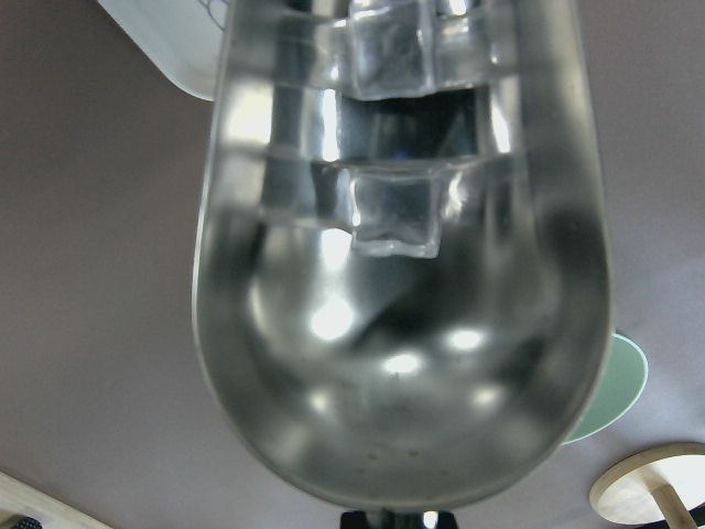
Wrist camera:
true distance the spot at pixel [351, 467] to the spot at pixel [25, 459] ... 446 mm
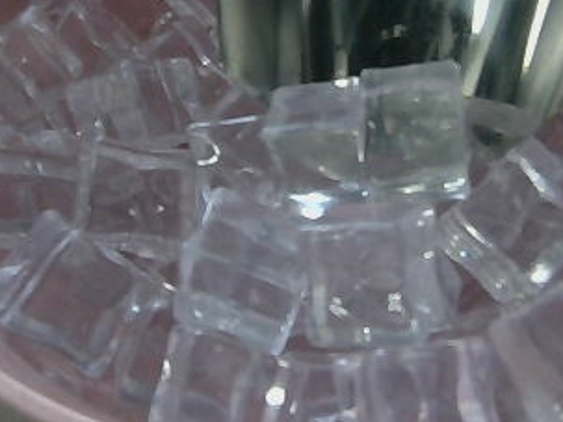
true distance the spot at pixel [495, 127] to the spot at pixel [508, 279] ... 33 mm
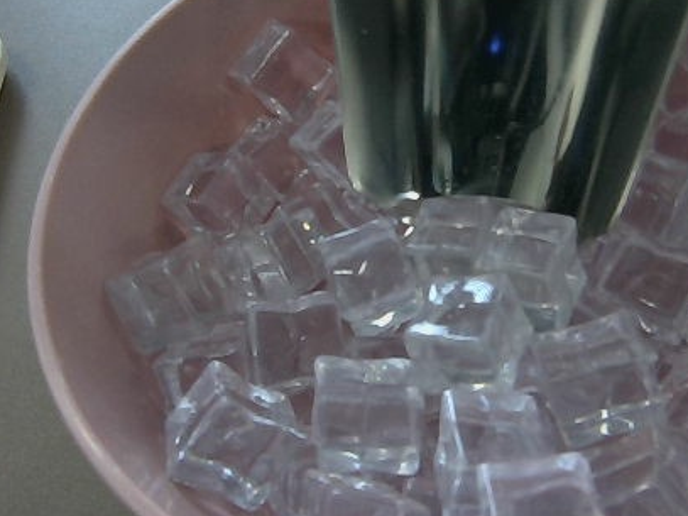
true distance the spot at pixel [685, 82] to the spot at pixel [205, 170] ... 138 mm
